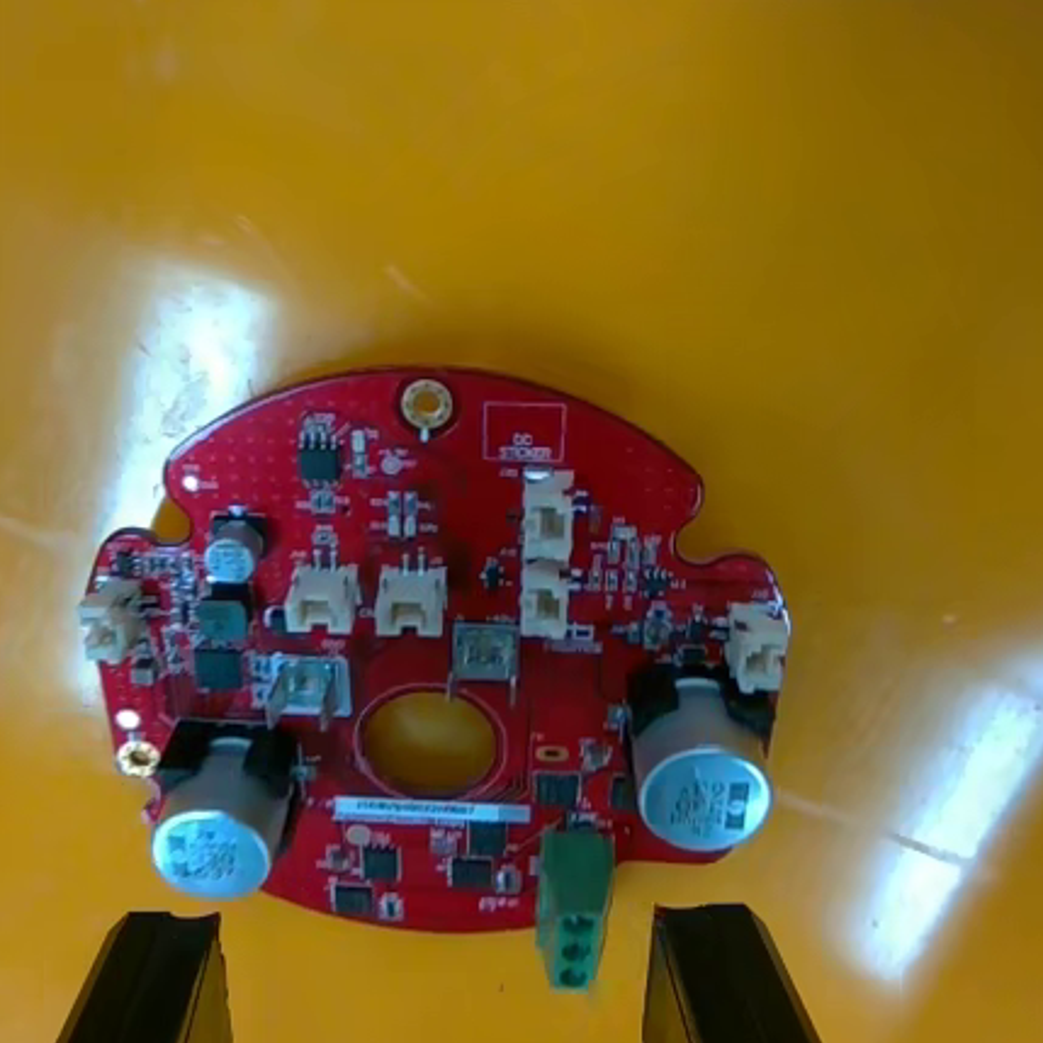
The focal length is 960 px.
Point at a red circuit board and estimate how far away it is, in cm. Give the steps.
Position in the image: (562, 733)
Endpoints: (98, 561), (623, 698)
Span in pixels = sqrt((623 - 98)^2 + (698 - 561)^2) = 543 px
Real span: about 7.2 cm
Depth = focal length * real span / span in pixels = 960 * 7.2 / 543 = 12.7 cm
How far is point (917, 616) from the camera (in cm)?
13.1
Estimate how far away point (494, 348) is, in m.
0.12
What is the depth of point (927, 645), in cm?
13.2
